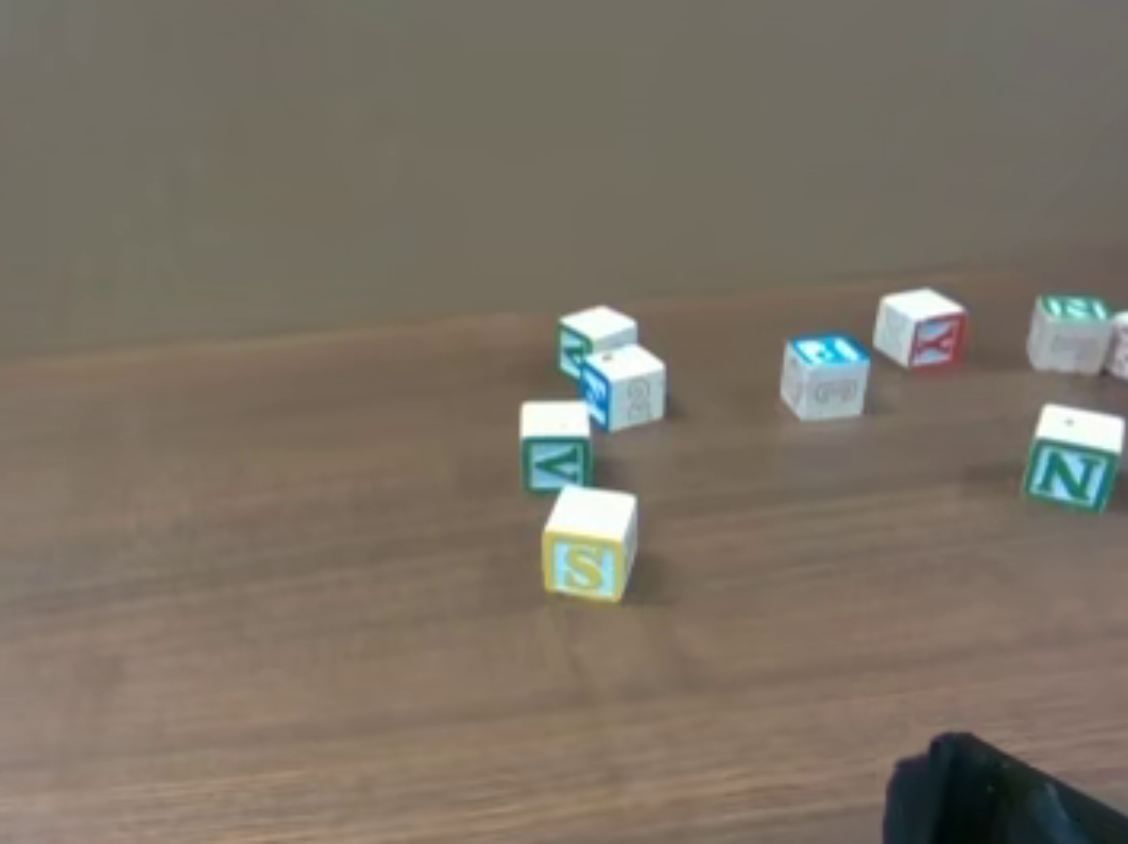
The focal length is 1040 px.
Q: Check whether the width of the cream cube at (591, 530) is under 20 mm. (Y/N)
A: N
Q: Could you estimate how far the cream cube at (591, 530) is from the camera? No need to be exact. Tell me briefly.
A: About 380 mm from the camera.
